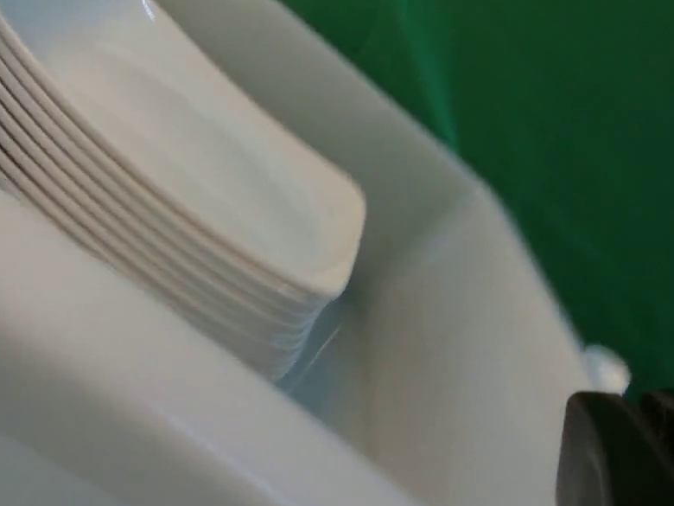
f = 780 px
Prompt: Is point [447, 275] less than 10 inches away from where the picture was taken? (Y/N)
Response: N

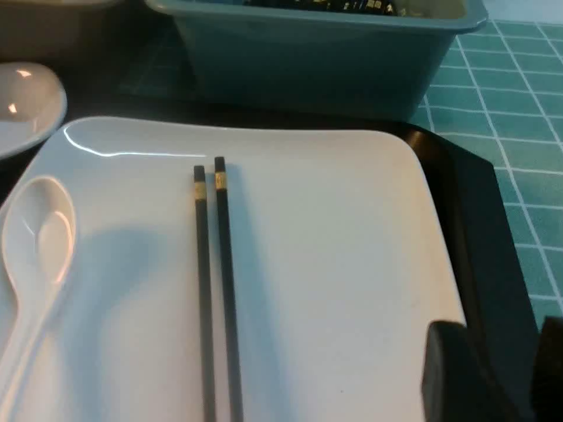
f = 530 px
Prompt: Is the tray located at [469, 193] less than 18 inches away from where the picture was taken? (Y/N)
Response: Y

